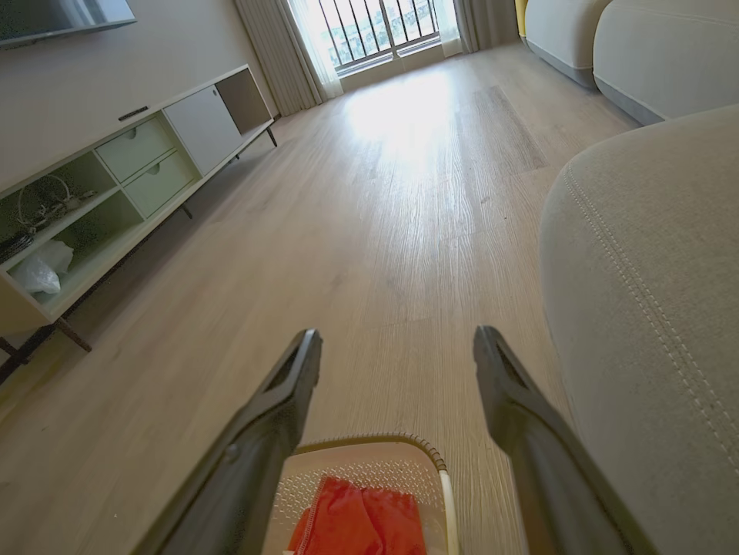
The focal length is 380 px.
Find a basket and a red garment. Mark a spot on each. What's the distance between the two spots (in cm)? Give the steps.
Basket: at (392, 461), depth ≈ 43.5 cm
Red garment: at (365, 523), depth ≈ 44.9 cm
Offset across the image ≈ 8.7 cm
Depth offset = 44.9 - 43.5 = 1.4 cm
Distance = √(offset across the image² + depth offset²) = √(8.7² + 1.4²) = 8.8 cm
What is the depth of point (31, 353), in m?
1.292
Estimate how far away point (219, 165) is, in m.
1.841
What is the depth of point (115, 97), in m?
1.719
